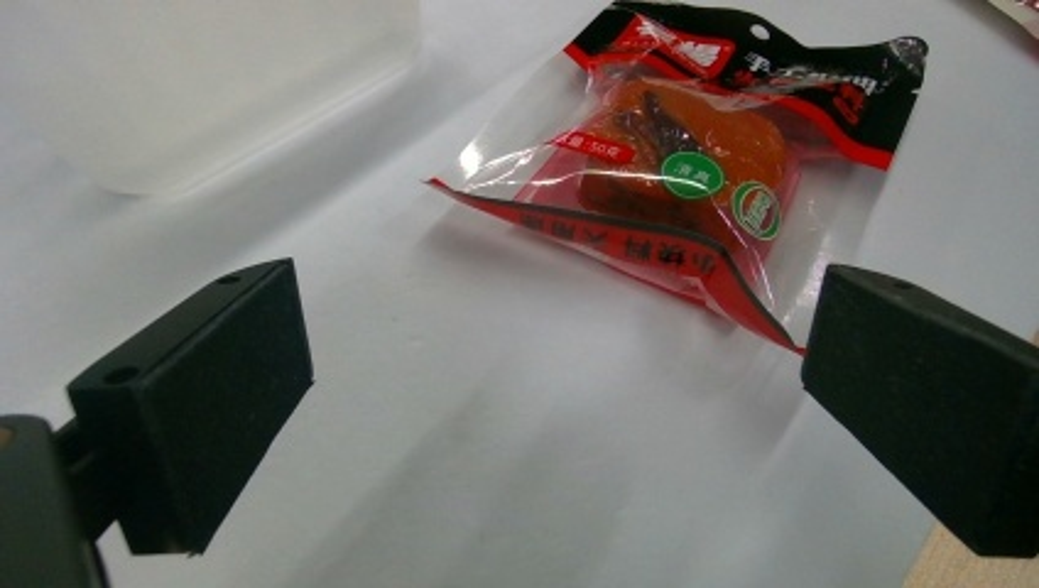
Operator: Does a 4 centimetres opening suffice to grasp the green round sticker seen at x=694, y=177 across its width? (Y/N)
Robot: Y
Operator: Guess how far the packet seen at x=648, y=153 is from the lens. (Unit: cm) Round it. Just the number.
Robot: 15
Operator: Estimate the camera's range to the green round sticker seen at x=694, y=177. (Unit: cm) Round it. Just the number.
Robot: 14
